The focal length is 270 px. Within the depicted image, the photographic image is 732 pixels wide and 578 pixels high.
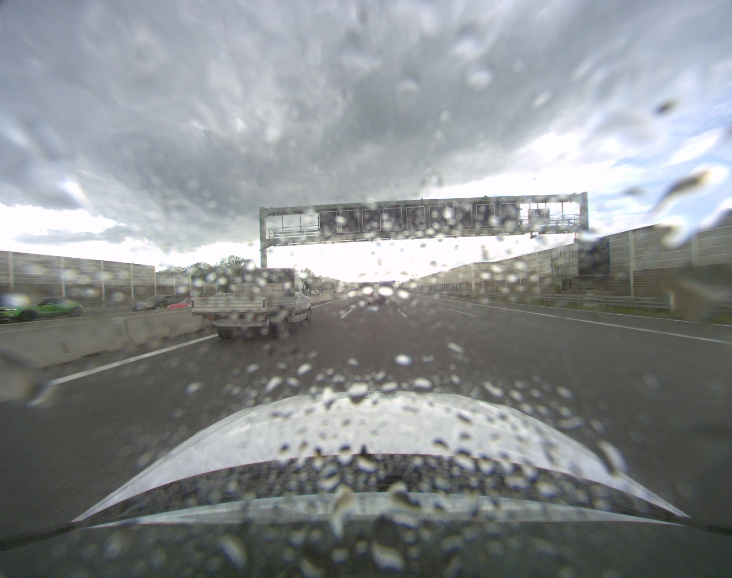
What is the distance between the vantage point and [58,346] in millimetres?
5889

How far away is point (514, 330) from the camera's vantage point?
9.49m

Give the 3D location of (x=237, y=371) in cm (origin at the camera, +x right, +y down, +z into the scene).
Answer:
(-252, 157, 518)

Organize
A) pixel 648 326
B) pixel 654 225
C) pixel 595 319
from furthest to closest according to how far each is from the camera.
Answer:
pixel 654 225 → pixel 595 319 → pixel 648 326

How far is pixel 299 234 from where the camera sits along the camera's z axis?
2378 centimetres

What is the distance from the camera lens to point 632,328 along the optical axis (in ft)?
31.6

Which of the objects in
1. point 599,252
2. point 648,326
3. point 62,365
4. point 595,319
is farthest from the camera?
point 599,252

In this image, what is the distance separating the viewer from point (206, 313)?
5.65 metres

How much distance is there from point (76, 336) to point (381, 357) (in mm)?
6984

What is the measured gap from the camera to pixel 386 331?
9.66 metres

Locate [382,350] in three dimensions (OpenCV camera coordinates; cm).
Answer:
(28, 152, 667)

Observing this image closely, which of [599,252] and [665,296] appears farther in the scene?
[599,252]

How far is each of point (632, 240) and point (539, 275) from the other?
12.1 metres

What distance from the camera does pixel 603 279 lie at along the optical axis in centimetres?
2341

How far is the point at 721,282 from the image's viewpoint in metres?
15.4

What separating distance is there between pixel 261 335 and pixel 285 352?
1050mm

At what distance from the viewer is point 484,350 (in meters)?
6.53

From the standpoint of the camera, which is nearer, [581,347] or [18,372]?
[18,372]

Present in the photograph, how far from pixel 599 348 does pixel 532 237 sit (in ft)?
66.7

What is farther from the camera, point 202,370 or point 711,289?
point 711,289

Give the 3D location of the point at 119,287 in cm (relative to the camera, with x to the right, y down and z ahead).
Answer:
(-3352, -1, 3642)

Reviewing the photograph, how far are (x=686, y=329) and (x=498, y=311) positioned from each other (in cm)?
819

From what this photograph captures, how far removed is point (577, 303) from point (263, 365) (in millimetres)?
25193
